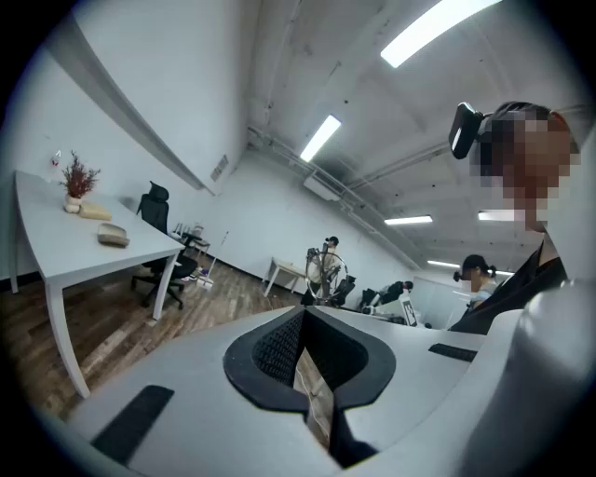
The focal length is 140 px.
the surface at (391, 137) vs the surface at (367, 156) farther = the surface at (367, 156)
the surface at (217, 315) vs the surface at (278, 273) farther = the surface at (278, 273)
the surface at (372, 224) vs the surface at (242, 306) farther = the surface at (372, 224)
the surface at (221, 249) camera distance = 10.7 ft
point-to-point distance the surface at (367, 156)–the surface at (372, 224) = 7.9 ft
